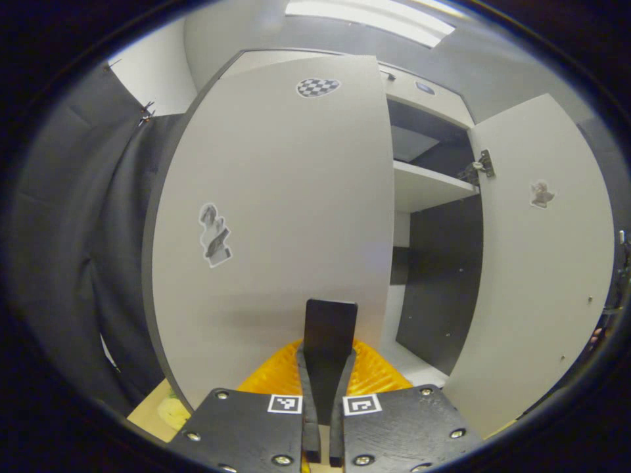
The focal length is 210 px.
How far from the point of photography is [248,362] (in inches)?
5.97

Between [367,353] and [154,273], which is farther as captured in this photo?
[154,273]

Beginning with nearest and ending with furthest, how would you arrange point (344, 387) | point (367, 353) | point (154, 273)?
1. point (344, 387)
2. point (367, 353)
3. point (154, 273)

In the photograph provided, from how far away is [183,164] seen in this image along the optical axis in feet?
0.54

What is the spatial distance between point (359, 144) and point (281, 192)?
0.310 feet

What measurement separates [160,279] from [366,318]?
0.623ft

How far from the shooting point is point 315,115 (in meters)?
0.18

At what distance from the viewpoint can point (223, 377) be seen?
0.481ft

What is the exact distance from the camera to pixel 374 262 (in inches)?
6.99

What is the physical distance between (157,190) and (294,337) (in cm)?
20.0

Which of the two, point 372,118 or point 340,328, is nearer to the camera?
point 340,328

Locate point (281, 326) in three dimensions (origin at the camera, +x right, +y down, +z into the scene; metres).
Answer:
(-0.029, 0.086, 0.161)

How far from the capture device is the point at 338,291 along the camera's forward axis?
0.17 metres

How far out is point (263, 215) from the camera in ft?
0.56

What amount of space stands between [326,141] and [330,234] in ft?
0.33

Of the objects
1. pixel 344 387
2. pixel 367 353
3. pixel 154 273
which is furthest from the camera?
pixel 154 273

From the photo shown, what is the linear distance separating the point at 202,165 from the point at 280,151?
78 millimetres

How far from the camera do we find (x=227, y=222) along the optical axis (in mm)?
167

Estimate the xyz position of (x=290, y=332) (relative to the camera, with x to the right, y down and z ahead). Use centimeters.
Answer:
(-2.2, 9.2, 16.1)

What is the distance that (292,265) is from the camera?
170 millimetres

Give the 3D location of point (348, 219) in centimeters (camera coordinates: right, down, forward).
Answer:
(2.8, -1.7, 17.7)

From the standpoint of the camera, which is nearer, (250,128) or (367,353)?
(367,353)

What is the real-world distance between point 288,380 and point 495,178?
36.0 centimetres
